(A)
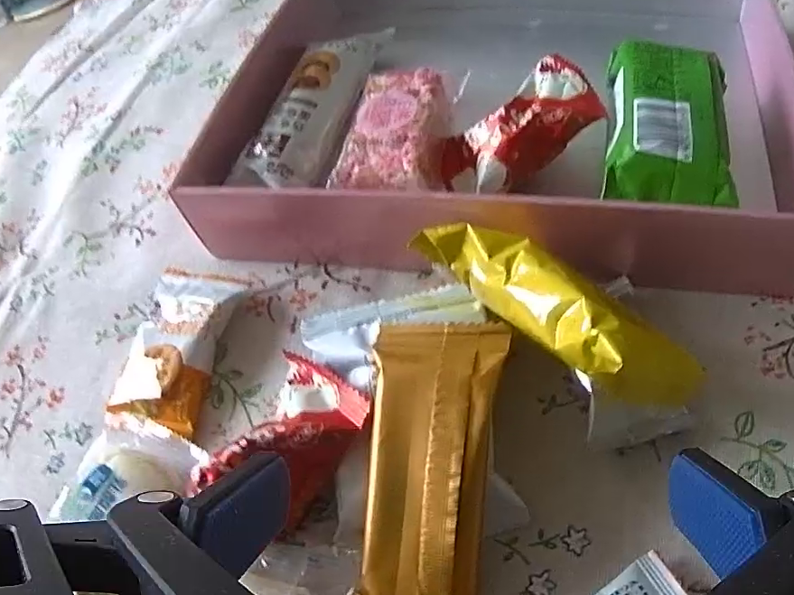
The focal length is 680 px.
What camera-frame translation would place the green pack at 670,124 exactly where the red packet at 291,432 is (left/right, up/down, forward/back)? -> Left: 12.4 cm, down: 10.2 cm, back: 4.3 cm
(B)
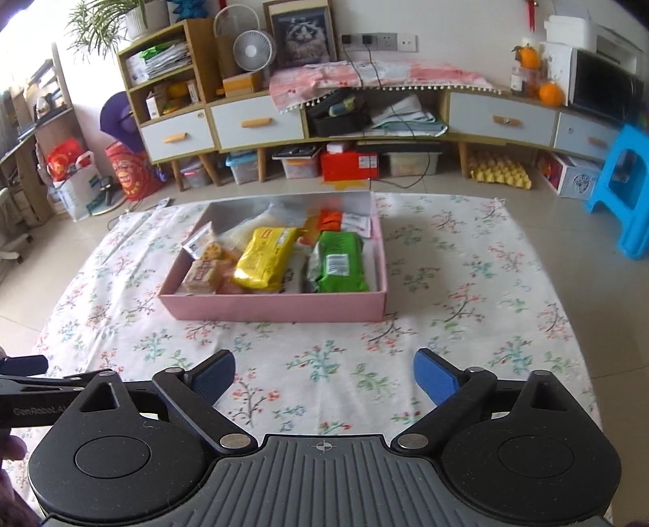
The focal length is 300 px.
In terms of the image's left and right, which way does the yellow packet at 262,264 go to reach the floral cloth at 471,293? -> Right
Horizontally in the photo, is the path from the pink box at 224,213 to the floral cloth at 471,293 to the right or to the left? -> Right
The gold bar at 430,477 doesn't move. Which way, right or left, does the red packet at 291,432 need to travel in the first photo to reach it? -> Right
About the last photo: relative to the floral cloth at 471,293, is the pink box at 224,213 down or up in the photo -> Up
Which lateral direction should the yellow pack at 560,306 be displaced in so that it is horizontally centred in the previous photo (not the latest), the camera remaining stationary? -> Left
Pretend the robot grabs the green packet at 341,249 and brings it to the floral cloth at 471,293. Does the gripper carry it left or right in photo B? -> Right
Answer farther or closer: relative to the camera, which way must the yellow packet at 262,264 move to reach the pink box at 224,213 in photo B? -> Farther
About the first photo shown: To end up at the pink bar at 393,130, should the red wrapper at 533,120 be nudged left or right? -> Left
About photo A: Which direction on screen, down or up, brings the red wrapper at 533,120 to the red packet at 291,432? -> Down
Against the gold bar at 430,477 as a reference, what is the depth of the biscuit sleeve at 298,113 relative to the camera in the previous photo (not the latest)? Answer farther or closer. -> Farther
